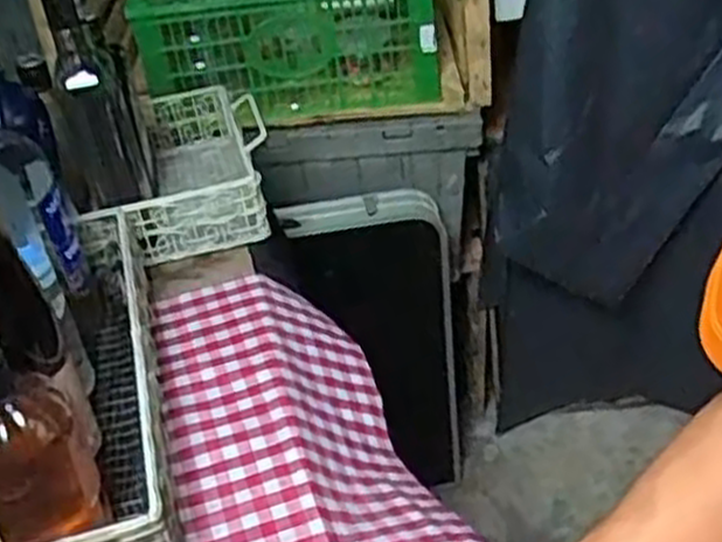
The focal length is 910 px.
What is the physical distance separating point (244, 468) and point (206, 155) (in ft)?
1.661

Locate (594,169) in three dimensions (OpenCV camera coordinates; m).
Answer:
(0.336, -0.146, 1.299)

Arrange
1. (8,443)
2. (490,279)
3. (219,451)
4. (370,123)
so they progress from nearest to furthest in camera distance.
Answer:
(8,443) < (219,451) < (370,123) < (490,279)

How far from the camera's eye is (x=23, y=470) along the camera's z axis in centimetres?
62.7

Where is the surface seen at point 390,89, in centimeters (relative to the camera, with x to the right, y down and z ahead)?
(4.2, -25.4, 127.1)

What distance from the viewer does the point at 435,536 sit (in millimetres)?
711

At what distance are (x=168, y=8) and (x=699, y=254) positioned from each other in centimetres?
86.9

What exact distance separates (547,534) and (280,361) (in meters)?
0.894

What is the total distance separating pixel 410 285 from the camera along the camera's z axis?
1.385 metres

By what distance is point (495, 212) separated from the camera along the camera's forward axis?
4.425 ft

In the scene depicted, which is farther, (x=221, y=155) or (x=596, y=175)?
(x=596, y=175)

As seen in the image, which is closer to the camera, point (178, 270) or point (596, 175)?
point (178, 270)

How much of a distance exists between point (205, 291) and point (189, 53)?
0.428 m

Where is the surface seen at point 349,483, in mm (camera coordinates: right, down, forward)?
(-9, 175, 762)

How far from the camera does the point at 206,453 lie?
0.752 m

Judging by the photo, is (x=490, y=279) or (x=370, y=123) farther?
(x=490, y=279)

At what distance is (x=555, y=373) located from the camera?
60.19 inches

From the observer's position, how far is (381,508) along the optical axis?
742mm

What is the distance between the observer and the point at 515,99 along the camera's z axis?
1.249 meters

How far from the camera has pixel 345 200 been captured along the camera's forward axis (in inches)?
49.67

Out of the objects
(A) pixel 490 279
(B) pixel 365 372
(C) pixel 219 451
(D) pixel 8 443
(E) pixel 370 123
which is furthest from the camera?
(A) pixel 490 279

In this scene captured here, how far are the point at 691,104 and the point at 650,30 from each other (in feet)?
0.498

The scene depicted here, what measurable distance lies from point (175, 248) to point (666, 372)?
0.919m
